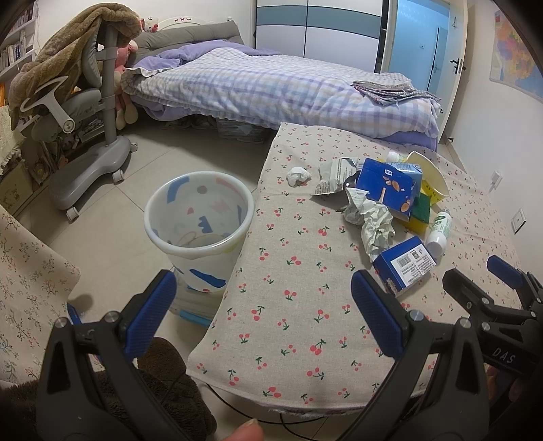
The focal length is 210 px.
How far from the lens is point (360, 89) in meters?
0.519

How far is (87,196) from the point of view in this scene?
0.781 metres

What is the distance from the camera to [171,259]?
320mm

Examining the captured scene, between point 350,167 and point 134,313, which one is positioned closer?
point 134,313

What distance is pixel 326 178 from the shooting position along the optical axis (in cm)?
34.7

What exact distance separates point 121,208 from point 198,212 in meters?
0.534

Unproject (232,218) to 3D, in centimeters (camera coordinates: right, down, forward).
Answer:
(-6.6, 1.2, 45.0)

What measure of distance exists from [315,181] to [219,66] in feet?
2.726

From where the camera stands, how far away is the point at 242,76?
2.260 feet

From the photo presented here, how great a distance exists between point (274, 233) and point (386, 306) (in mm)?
222

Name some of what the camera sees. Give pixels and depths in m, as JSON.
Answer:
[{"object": "trash bin", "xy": [200, 221], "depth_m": 0.471}, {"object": "table", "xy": [288, 305], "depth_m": 0.212}, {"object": "small white paper wad", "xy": [299, 175], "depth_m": 0.354}, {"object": "torn printed wrapper", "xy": [334, 173], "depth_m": 0.322}]

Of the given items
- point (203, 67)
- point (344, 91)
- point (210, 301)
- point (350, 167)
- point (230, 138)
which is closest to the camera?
point (350, 167)

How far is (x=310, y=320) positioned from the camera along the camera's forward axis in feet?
0.647

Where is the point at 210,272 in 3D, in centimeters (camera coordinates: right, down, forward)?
(-8.9, 10.0, 33.6)

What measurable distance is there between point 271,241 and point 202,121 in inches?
47.13

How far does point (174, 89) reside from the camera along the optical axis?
856 mm

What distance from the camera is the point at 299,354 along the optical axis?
0.171 m

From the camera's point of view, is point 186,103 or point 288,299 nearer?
point 288,299
